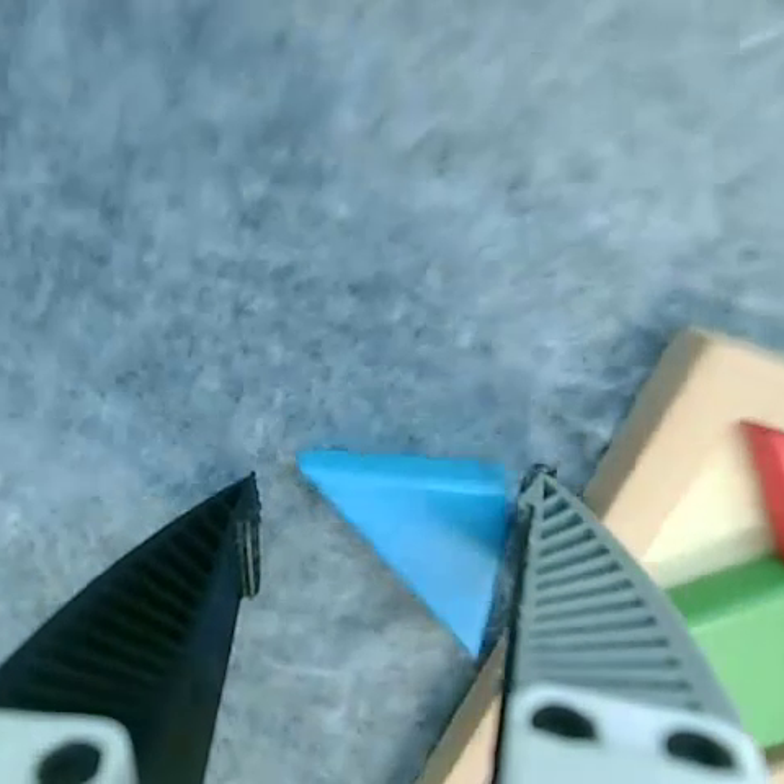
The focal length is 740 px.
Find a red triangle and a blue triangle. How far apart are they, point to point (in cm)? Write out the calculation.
Red triangle: pixel (783, 458), depth: about 10.9 cm
Blue triangle: pixel (432, 515), depth: about 11.3 cm
Offset in the image plane: about 5.2 cm
Depth offset = 11.3 - 10.9 = 0.4 cm
Distance = sqrt(offset in the image plane^2 + depth offset^2) = sqrt(5.2^2 + 0.4^2) = 5.2 cm
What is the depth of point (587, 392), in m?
0.115
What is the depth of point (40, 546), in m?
0.127
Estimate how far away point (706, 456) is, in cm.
10.9
